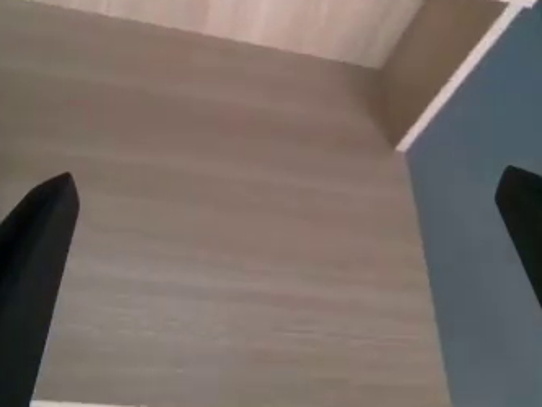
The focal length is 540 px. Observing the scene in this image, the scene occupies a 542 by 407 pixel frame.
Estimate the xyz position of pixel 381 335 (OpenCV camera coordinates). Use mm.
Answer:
(114, 139, 566)

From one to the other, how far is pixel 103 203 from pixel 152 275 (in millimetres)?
92

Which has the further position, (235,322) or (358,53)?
(358,53)

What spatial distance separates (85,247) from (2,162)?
0.126 m

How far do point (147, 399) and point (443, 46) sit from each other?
1.615 feet

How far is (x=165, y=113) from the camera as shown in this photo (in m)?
0.615

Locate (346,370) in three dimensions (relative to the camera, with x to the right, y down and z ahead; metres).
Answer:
(0.074, 0.166, 0.534)

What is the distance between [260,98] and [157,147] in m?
0.153

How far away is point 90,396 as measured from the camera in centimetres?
44.9

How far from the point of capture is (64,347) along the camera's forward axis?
461 millimetres

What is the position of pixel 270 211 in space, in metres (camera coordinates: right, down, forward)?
(-0.003, 0.009, 0.595)

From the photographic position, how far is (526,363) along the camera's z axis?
1.617 m

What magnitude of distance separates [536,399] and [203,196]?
1419 mm

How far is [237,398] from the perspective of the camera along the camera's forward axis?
487 millimetres

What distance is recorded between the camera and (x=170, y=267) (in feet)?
1.734

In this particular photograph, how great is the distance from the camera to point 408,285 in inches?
23.94

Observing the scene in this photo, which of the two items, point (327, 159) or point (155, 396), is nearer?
point (155, 396)

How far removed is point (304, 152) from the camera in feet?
2.134

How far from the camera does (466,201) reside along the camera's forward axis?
184.1 centimetres

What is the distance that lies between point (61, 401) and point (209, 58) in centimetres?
43.4
